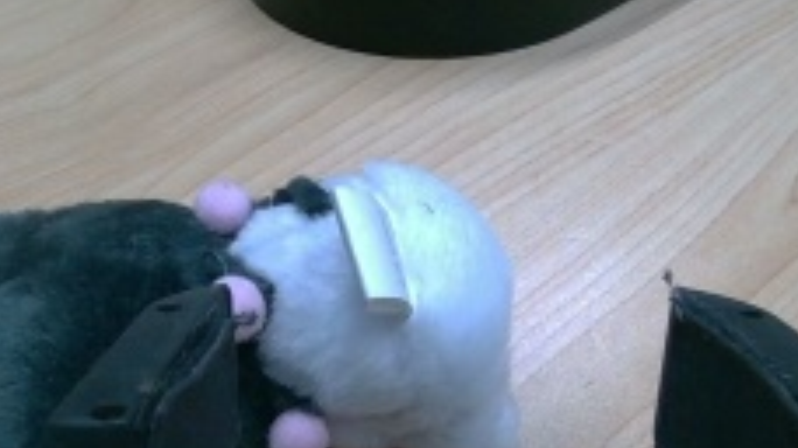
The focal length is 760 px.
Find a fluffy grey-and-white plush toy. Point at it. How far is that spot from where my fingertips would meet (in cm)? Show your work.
Where the fingertips would meet: at (443, 348), depth ~ 11.4 cm
Fluffy grey-and-white plush toy: at (337, 313), depth ~ 11.9 cm
Forward = object depth - fingertip depth = 11.9 - 11.4 = 0.5 cm
Right of the fingertips ~ -1.6 cm
Down from the fingertips ~ -0.5 cm
Total distance = sqrt(forward**2 + right**2 + down**2) = sqrt(0.5**2 + (-1.6)**2 + (-0.5)**2) = 1.7 cm
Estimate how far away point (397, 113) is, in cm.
23.0
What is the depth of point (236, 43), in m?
0.26
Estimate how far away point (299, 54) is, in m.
0.25
